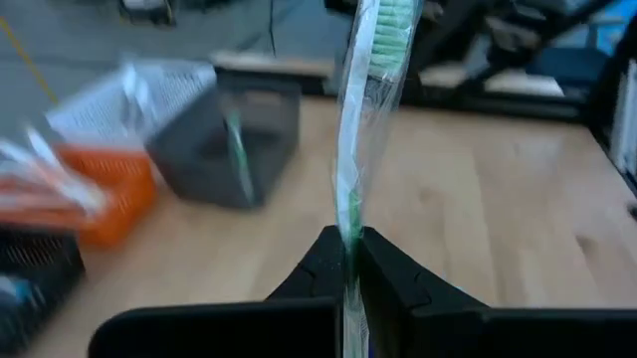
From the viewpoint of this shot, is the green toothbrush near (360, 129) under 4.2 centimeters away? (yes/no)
no
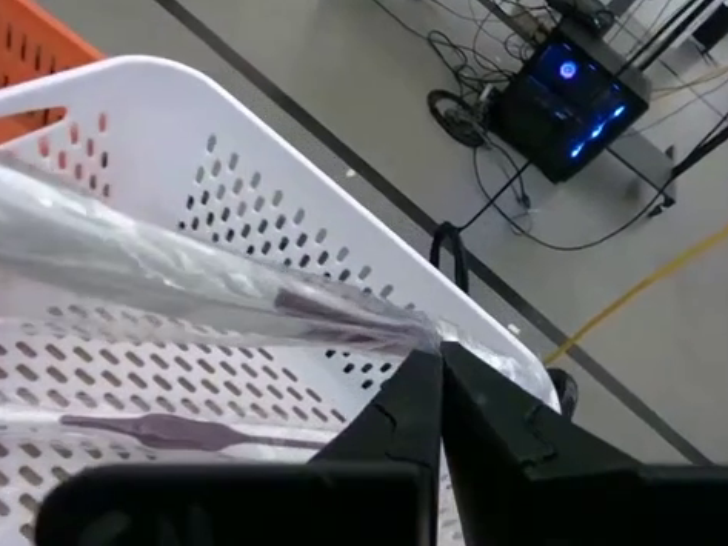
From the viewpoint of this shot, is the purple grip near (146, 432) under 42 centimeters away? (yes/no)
yes
